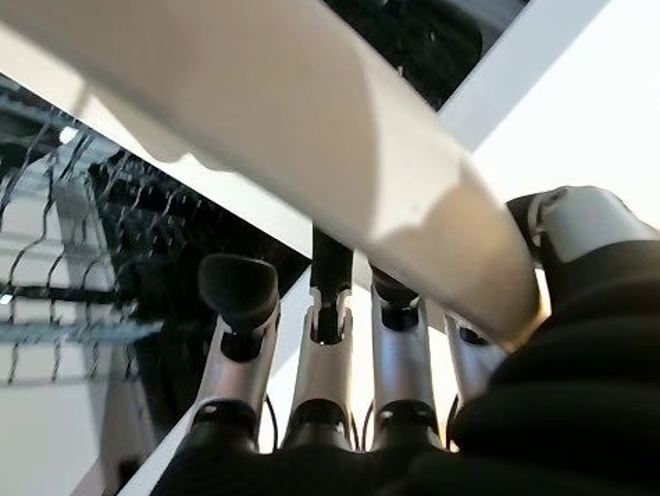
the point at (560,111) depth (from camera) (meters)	0.266
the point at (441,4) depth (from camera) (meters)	0.368
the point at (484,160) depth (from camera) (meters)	0.274
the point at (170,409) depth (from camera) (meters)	0.494
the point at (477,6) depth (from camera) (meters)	0.339
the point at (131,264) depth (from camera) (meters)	0.578
